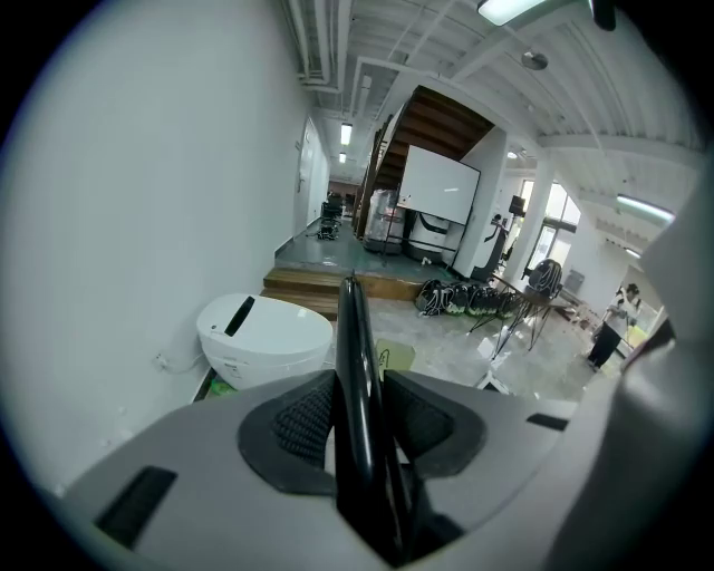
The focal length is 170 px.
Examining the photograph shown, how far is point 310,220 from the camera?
420.8cm

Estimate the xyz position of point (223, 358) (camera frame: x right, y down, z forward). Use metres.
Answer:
(-0.611, 0.320, 0.600)

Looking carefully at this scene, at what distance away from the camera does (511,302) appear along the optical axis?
2.175 metres

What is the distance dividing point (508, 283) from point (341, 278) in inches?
72.44

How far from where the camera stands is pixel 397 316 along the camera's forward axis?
189.2 cm

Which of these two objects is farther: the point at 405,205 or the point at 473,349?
the point at 405,205

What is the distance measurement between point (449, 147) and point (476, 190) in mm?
892

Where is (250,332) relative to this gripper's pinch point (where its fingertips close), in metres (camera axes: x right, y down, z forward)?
(-0.507, 0.155, 0.565)

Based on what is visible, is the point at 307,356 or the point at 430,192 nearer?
the point at 307,356

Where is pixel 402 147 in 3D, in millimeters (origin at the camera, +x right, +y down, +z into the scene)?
(702, -2345, 2308)

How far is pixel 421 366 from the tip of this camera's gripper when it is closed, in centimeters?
142.8

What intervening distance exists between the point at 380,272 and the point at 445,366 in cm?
134.0

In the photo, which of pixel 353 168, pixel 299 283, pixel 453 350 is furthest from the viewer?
pixel 353 168

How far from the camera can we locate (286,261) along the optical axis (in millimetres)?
2013

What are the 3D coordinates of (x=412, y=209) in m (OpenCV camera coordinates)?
(0.753, -1.135, 2.258)

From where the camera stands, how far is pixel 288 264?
6.637 feet

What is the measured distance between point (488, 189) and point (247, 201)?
120.04 inches

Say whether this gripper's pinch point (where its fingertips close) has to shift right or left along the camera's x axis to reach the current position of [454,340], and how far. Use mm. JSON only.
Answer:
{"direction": "right", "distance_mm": 1025}

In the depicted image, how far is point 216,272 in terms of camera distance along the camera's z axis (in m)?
0.898

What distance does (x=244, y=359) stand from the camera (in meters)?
0.614

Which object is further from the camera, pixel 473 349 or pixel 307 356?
pixel 473 349

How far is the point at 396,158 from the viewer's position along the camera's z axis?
2587 mm

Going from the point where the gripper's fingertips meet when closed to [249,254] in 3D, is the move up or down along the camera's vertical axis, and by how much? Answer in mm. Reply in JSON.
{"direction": "up", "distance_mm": 341}

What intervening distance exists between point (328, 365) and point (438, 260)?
267.0 centimetres

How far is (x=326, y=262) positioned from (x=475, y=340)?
210.5 cm

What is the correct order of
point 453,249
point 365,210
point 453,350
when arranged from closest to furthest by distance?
point 453,350, point 453,249, point 365,210

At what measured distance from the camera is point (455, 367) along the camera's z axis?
52.16 inches
